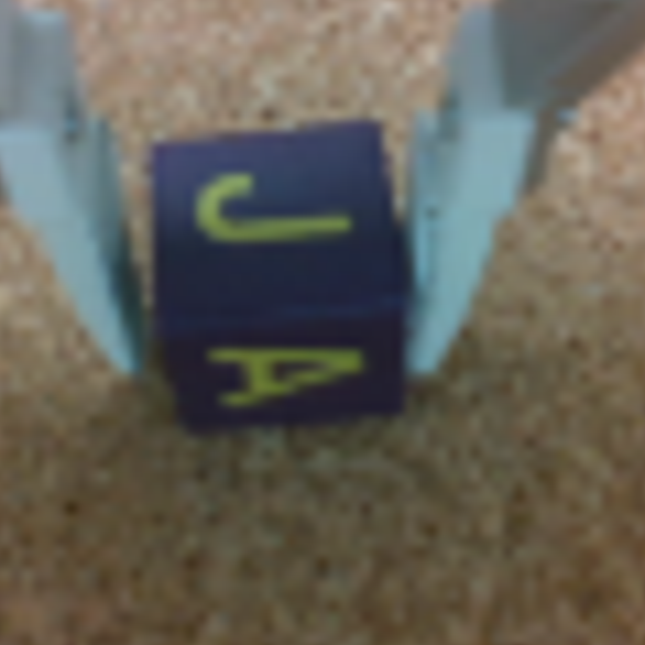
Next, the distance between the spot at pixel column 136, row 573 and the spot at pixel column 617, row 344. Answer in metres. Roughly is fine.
0.09 m.
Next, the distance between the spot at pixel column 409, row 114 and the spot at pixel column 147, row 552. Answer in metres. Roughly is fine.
0.10 m.
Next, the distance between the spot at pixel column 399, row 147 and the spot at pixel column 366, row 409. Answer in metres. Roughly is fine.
0.06 m.
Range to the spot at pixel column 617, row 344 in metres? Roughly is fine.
0.19 m.
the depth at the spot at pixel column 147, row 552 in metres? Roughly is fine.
0.17 m.
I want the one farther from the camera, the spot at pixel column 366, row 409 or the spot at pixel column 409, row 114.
The spot at pixel column 409, row 114.
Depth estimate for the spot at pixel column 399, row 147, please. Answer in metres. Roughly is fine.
0.21 m.
